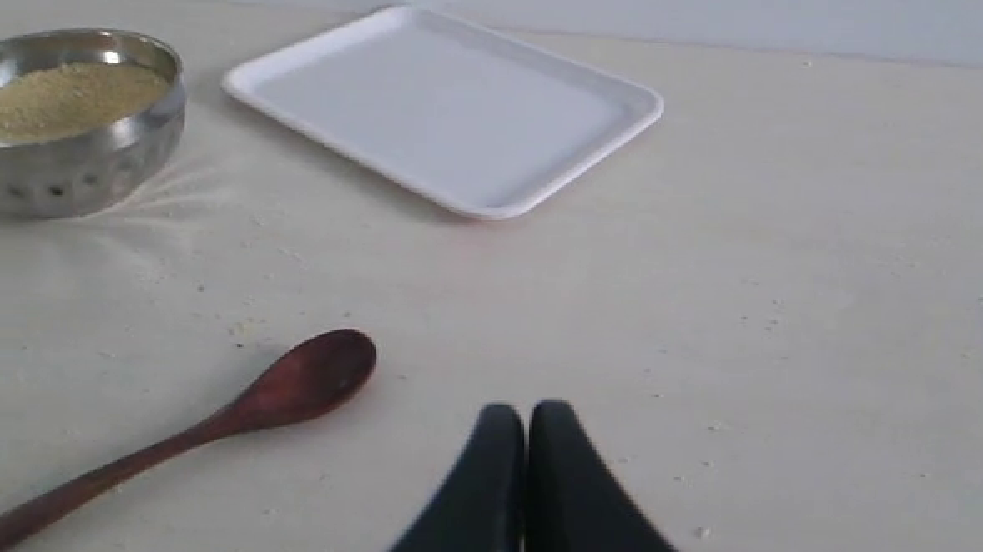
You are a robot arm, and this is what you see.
- The dark reddish-brown wooden spoon at (x=317, y=376) would end up on which side, right or left, if the picture were turned through 180°?
a) left
b) right
- b) right
- If each half of the frame held a separate inventory, which half's inventory, left or right, would contain the steel bowl at (x=75, y=175)?
a) right
b) left
- b) left
